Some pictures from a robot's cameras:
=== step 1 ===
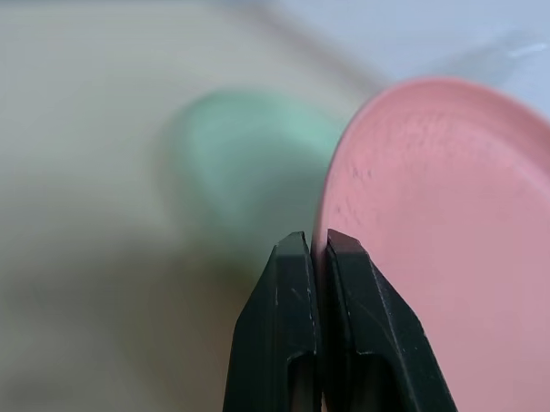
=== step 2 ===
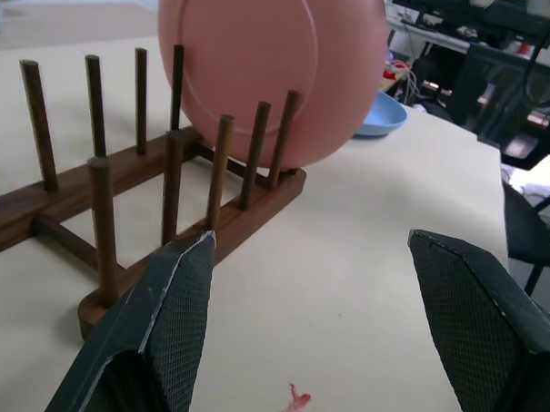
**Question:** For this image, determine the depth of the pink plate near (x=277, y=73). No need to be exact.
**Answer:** The pink plate near (x=277, y=73) sits 249 mm from the camera.

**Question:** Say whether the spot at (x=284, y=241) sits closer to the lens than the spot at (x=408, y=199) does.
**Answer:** Yes

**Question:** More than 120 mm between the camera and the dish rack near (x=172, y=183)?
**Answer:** Yes

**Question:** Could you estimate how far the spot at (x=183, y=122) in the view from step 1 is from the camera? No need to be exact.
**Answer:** The distance from the camera to the spot at (x=183, y=122) in the view from step 1 is 231 mm.

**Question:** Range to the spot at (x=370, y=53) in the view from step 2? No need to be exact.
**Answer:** The range from the camera to the spot at (x=370, y=53) in the view from step 2 is 223 mm.

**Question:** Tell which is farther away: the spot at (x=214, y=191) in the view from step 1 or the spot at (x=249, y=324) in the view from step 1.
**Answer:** Of the spot at (x=214, y=191) in the view from step 1 and the spot at (x=249, y=324) in the view from step 1, the more remote from the camera is the spot at (x=214, y=191) in the view from step 1.

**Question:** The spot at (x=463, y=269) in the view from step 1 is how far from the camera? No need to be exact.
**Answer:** Looking through the camera, the spot at (x=463, y=269) in the view from step 1 is about 138 mm away.

